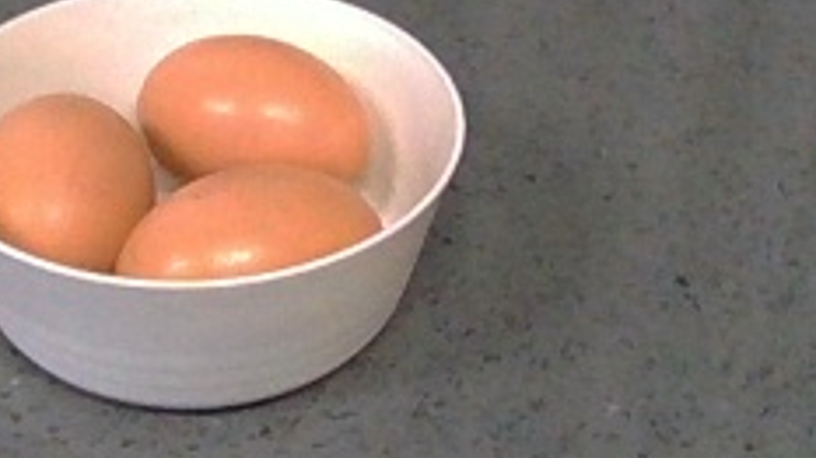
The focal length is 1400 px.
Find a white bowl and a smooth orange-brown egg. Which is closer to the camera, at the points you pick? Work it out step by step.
White bowl: pixel (131, 340), depth: about 26.9 cm
Smooth orange-brown egg: pixel (222, 103), depth: about 32.7 cm
Compare the depths: 26.9 < 32.7
Closer to the camera: white bowl
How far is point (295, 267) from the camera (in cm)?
26.1
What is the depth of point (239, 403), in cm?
29.3
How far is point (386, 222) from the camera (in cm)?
32.2
